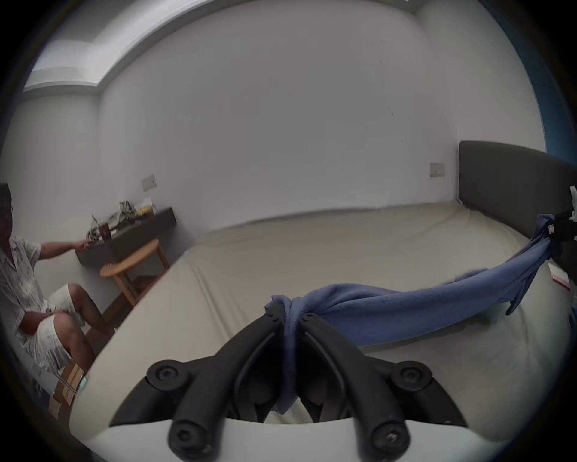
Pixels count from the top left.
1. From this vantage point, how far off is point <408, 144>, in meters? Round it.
0.86 m
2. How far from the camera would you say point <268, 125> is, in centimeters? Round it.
88 cm
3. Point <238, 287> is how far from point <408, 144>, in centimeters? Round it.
128 cm
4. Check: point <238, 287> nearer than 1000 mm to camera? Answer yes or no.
Yes
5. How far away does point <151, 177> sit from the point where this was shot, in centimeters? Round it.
101 cm
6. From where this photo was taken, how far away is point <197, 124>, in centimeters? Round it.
87 cm
